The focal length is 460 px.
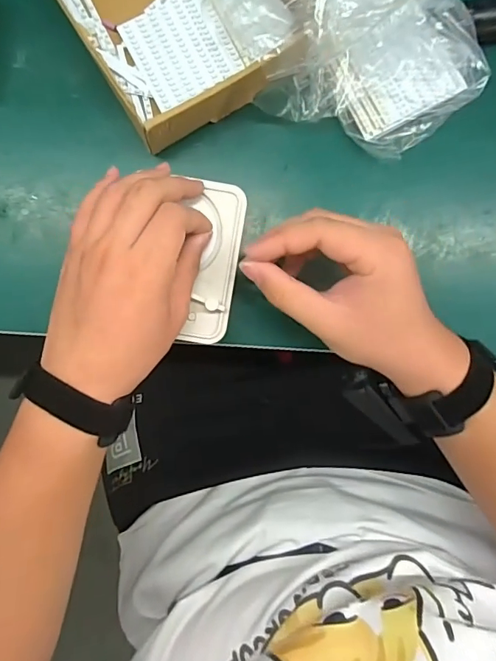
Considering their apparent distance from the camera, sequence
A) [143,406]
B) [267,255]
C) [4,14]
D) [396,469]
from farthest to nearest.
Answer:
[143,406], [396,469], [4,14], [267,255]

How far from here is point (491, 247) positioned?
1.356 feet

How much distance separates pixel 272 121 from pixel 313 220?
0.15m

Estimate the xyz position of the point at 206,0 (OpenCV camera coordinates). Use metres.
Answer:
(-0.035, -0.291, 0.356)

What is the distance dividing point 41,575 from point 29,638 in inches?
1.72

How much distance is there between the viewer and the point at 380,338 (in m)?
0.31

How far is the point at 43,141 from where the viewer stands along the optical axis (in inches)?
14.40

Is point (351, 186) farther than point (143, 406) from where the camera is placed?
No

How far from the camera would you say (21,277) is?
38.0cm

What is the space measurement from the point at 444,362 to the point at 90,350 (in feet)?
0.76

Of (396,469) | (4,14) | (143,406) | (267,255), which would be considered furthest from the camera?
(143,406)

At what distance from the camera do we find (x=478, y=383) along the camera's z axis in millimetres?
337

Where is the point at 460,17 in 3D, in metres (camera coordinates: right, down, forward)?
(0.177, -0.261, 0.355)

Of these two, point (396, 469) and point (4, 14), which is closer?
point (4, 14)

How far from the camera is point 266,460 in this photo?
50.6 centimetres

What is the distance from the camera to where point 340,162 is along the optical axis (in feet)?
1.28

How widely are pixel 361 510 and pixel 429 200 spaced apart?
267mm

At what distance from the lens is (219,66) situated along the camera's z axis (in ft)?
1.20

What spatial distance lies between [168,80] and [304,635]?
408mm

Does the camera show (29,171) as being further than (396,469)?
No

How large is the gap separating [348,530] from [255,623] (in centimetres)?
9.8

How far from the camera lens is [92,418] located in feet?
0.98

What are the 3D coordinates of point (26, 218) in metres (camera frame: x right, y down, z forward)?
(-0.194, -0.098, 0.372)
